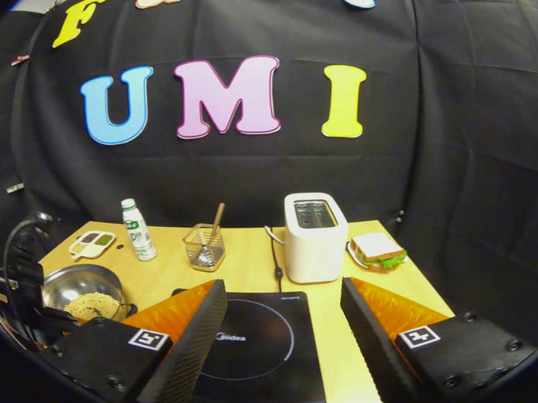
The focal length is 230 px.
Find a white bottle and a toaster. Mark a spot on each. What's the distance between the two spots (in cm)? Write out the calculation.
White bottle: at (137, 230), depth ≈ 53.8 cm
Toaster: at (315, 222), depth ≈ 49.3 cm
Difference in the image plane ≈ 47.0 cm
Depth difference = 53.8 − 49.3 = 4.5 cm
Total distance = √(difference in the image plane² + depth difference²) = √(47.0² + 4.5²) = 47.2 cm
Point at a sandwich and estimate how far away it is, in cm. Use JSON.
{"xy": [377, 251], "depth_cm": 51.6}
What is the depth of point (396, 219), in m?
1.042
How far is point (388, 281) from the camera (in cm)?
46.5
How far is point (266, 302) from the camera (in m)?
0.377
